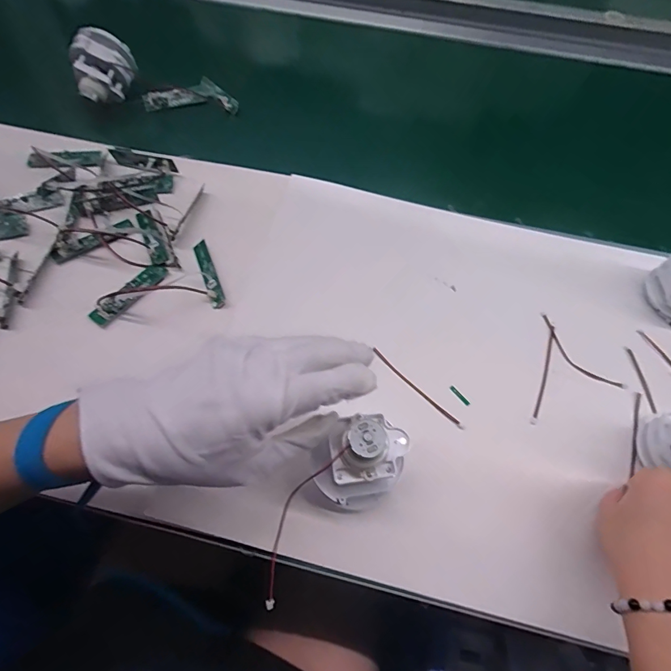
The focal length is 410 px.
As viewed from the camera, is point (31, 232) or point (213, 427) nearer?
point (213, 427)

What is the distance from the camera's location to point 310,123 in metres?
1.496

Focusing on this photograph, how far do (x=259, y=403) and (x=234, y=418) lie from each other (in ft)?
0.048

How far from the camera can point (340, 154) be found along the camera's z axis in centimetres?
160.7

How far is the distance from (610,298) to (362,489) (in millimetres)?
326

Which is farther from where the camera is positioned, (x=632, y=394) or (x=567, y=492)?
(x=632, y=394)

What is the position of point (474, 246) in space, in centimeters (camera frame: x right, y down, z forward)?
(14.8, -9.5, 43.5)

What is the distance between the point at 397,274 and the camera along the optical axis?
431mm

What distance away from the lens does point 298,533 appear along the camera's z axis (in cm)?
32.1

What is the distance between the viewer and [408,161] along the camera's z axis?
170.1 cm

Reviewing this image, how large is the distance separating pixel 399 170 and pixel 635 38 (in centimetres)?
100.8

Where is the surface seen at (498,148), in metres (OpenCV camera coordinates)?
(0.579, -0.663, 1.457)

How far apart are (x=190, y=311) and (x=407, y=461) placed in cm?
24.7

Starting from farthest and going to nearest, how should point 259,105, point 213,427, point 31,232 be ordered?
point 259,105 → point 31,232 → point 213,427

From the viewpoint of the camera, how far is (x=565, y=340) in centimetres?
39.4

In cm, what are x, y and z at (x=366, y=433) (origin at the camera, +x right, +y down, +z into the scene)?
(2.0, 6.2, 25.9)

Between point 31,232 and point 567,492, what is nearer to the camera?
point 567,492

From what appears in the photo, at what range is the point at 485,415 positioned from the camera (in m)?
0.355

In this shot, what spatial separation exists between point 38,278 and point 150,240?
0.360ft

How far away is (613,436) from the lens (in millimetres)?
349

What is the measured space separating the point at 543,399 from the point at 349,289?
0.692 feet

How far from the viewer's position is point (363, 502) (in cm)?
31.0

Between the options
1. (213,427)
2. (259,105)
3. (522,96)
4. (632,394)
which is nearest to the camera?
(213,427)
